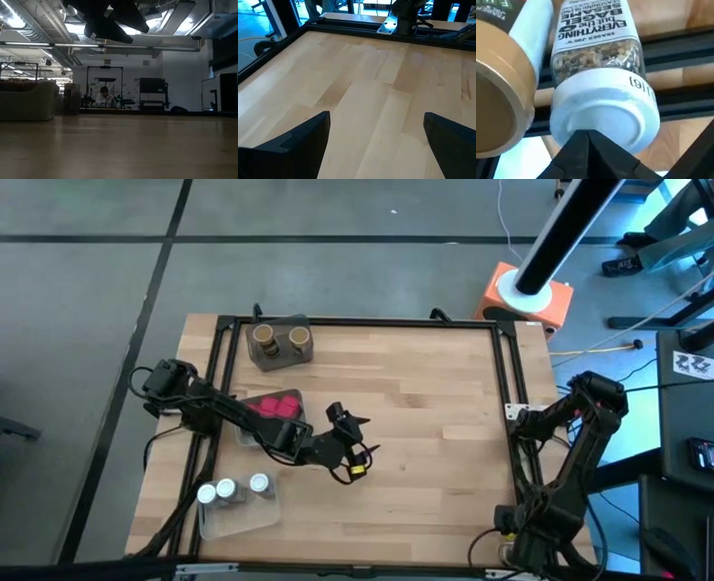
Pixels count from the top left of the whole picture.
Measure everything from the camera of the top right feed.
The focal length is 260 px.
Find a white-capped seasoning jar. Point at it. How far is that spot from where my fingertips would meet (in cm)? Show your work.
Where the fingertips would meet: at (591, 141), depth ≈ 10.9 cm
White-capped seasoning jar: at (602, 72), depth ≈ 10.3 cm
Ahead = object depth - fingertip depth = 10.3 - 10.9 = -0.6 cm
Right of the fingertips ≈ 0.4 cm
Down from the fingertips ≈ -2.8 cm
Distance = √(ahead² + right² + down²) = √((-0.6)² + 0.4² + (-2.8)²) = 2.9 cm
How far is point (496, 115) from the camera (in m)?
0.11
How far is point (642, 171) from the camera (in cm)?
6.8
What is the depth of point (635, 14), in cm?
18.0
